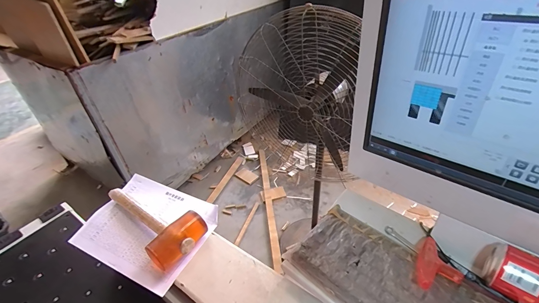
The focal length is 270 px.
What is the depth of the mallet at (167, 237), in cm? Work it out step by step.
Edges: (116, 188), (170, 269)
Real span ~ 21.4 cm
Apparent span = sqrt((170 - 116)**2 + (269 - 188)**2) = 97 px
Distance = focal length * real span / apparent span = 270 * 21.4 / 97 = 59.6 cm
